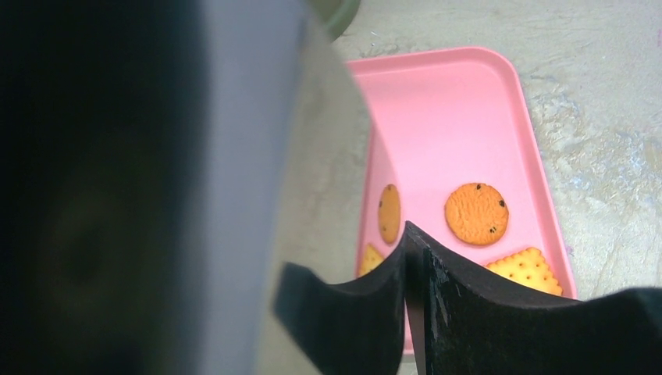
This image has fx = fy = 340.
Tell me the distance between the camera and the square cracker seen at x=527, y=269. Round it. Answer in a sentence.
It's roughly 21 centimeters from the lens.
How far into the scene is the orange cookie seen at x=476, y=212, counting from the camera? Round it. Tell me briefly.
23 centimeters from the camera.
